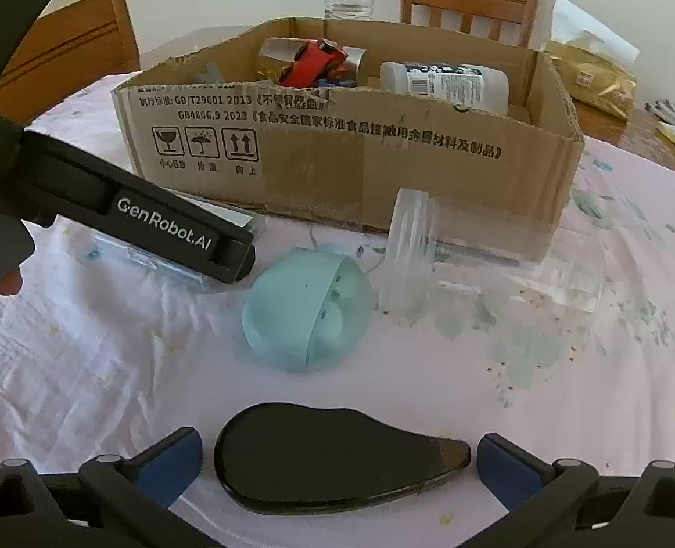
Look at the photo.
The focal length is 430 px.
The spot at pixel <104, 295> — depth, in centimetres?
20.0
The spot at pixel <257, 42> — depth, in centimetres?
34.8
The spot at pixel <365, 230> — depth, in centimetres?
23.4
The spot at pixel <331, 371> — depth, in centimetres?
17.1
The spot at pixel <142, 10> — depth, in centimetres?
134.2
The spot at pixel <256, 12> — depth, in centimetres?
127.4
